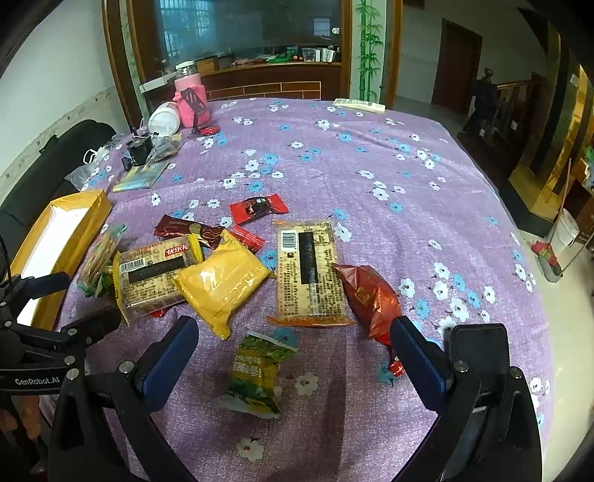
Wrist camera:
- I'd like the distance from the camera to the yellow snack pouch at (223, 282). (Unit: cm)
= 17.9
- checking depth order, the green garlic pea packet at (258, 375) or the red-brown foil pouch at (371, 297) nearer the camera?
= green garlic pea packet
- What's the straight distance from the long biscuit pack at (310, 271) over to the yellow snack pouch at (223, 282) (cm)?
= 7.6
